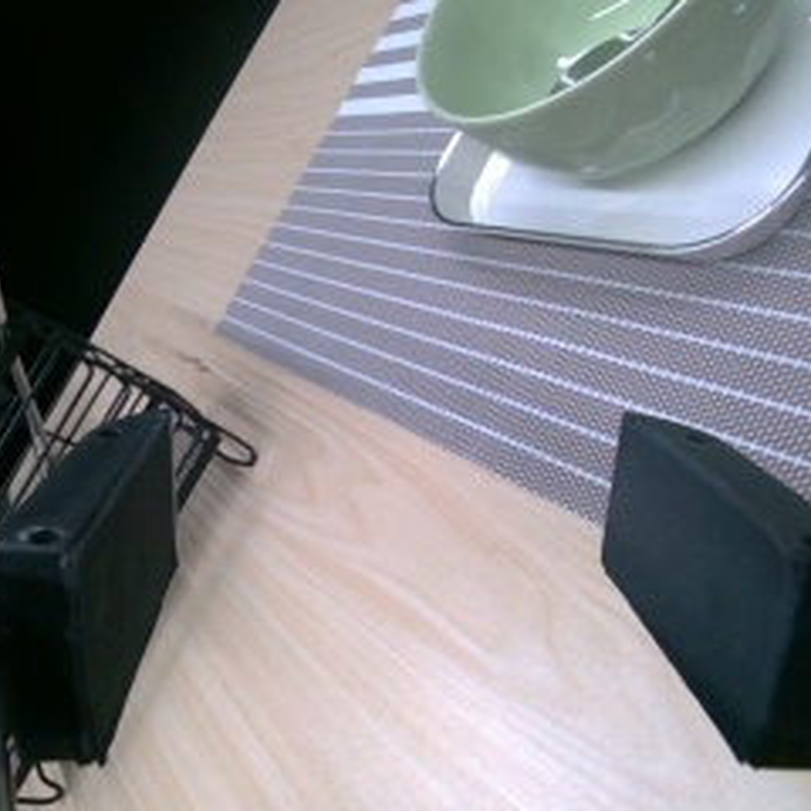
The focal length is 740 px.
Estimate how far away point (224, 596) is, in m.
0.335
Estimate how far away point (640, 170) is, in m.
0.256
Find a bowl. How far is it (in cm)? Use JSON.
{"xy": [582, 82], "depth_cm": 19.8}
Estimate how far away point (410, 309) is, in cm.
32.2
